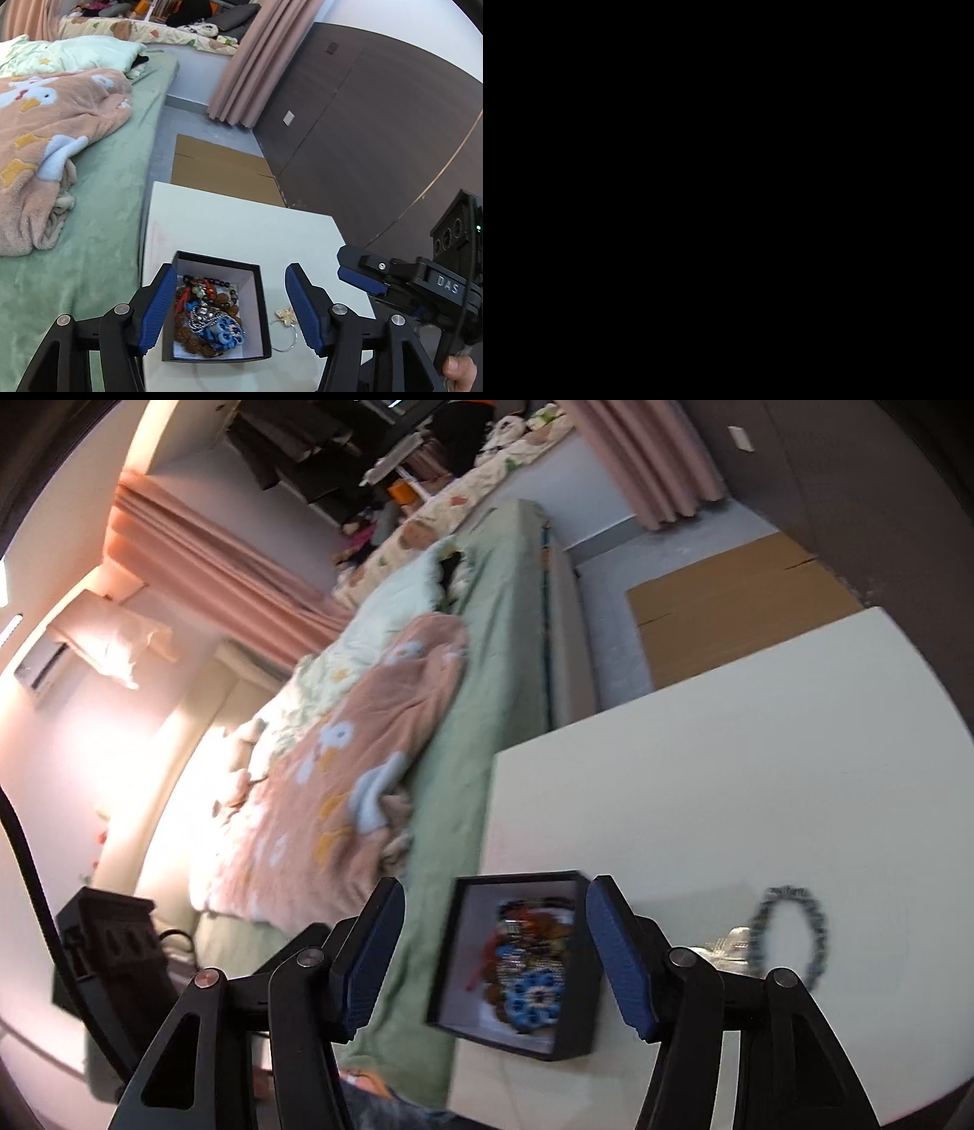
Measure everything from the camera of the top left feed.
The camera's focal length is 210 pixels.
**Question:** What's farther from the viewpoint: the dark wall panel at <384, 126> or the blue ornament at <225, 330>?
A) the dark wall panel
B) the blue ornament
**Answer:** A

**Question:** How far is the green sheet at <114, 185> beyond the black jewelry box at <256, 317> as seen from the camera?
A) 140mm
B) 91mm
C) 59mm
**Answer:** B

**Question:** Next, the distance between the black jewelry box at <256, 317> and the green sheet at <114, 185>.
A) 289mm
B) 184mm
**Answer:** A

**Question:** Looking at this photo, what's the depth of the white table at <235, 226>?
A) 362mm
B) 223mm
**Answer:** A

